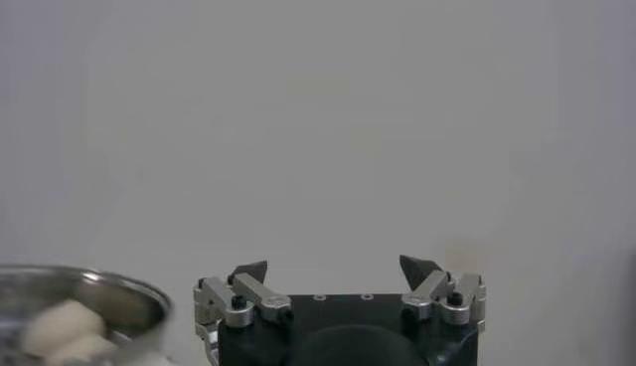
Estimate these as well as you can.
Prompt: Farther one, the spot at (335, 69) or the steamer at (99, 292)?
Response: spot at (335, 69)

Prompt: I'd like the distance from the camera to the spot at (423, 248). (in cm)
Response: 59.9

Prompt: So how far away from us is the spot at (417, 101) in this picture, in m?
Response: 0.631

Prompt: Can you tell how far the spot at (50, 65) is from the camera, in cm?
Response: 76.3

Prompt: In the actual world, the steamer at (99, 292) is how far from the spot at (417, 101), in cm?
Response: 61.4

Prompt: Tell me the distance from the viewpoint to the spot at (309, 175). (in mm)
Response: 644

